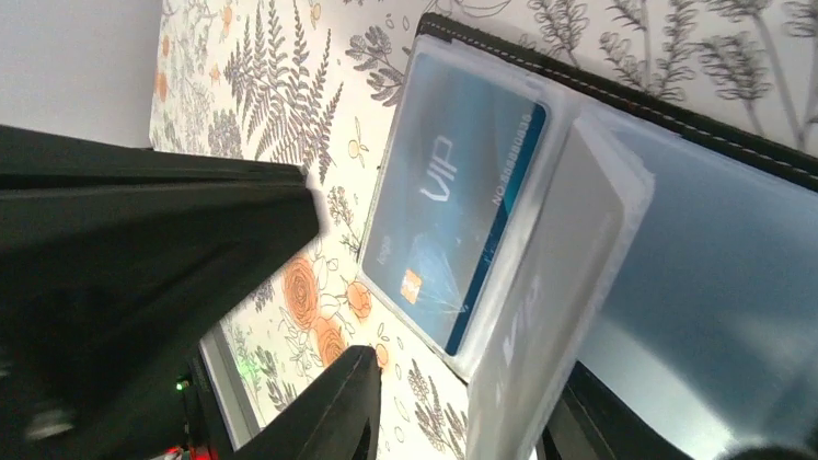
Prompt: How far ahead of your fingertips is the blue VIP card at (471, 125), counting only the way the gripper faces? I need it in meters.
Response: around 0.071m

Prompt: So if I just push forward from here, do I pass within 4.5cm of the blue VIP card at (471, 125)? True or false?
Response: true

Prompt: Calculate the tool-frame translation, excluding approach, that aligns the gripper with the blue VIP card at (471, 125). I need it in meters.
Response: 0.002m to the right, then 0.030m up

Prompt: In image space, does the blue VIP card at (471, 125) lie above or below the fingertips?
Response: above

